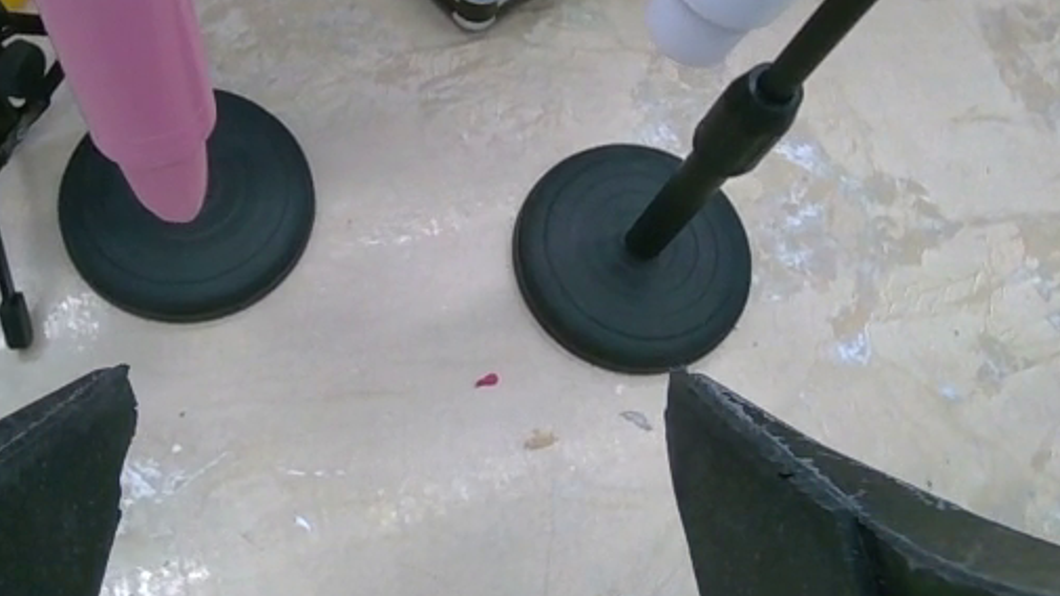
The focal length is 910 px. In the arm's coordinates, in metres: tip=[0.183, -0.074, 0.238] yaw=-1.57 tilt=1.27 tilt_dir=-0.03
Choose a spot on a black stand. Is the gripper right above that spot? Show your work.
Black stand: at (628, 265)
Where the gripper would land: (360, 535)
Error right in the image ≈ 0.114 m
Error up in the image ≈ 0.115 m
Image right, in the arm's axes = (cos(yaw), sin(yaw)) = (cos(-1.57), sin(-1.57)) = (0.001, -1.000)
Image up, in the arm's axes = (-sin(yaw), cos(yaw)) = (1.000, 0.001)
Move = error right × image right + error up × image up = 0.114 × (0.001, -1.000) + 0.115 × (1.000, 0.001) = (0.115, -0.114) m
New position = tip + move = (0.183, -0.074) + (0.115, -0.114) = (0.298, -0.188) m
Distance to move = √(0.115² + (-0.114)²) = 0.162 m
Lined up (within 0.02 m)? 0.162 ≥ 0.02, so no
